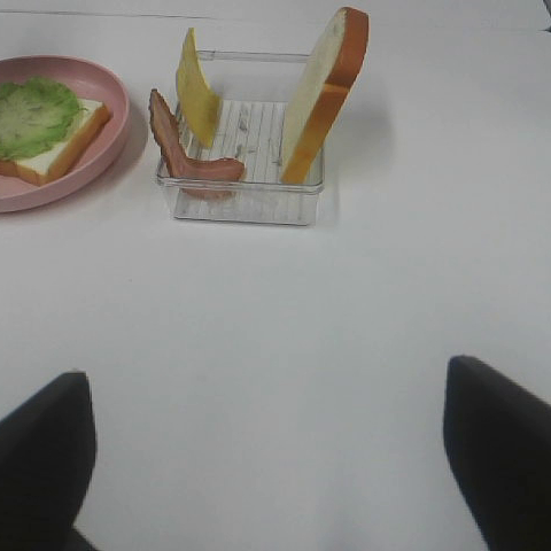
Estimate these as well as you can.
- the bread slice at (x=335, y=60) L/R of the jaws: right
- fingers to the bread slice at (x=335, y=60) forward along the tool axis (cm): 34.4
